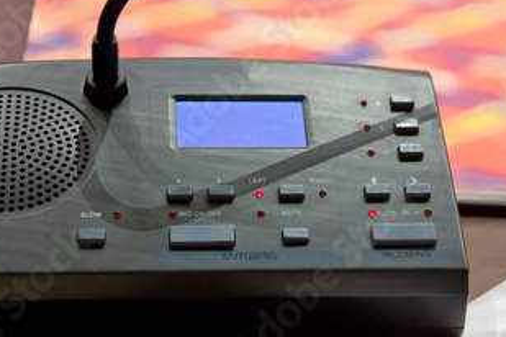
<question>Measure longest side of the illuminated screen. I need it in inches.</question>
<answer>2.1 inches.</answer>
